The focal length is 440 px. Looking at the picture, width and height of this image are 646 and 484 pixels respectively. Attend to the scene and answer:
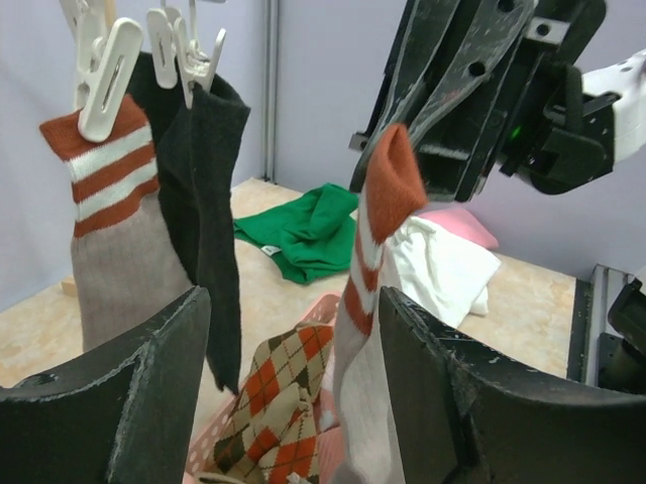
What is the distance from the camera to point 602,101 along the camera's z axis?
0.31 metres

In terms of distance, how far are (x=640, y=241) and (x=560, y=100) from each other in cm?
62.0

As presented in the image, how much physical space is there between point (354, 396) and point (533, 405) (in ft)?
0.41

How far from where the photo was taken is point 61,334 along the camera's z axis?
1.848 feet

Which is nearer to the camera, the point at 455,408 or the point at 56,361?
the point at 455,408

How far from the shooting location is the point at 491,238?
868 millimetres

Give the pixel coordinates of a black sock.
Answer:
[206, 202]

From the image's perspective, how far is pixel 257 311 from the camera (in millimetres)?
644

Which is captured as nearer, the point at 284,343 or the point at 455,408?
the point at 455,408

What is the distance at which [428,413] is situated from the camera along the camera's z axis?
0.318 ft

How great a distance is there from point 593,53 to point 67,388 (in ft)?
2.75

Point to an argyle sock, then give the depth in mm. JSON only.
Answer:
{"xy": [282, 403], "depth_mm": 389}

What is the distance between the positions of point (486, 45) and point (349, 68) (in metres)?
0.75

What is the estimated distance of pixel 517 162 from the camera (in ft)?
1.06

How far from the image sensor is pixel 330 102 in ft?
3.14

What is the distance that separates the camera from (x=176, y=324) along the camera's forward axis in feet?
0.35

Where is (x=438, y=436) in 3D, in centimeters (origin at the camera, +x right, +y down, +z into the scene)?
(2.4, 4.0, 9.1)

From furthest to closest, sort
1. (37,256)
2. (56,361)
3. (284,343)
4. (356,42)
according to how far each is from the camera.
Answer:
(356,42) → (37,256) → (56,361) → (284,343)

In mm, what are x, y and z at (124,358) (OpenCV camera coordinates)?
(-40, 23, 84)
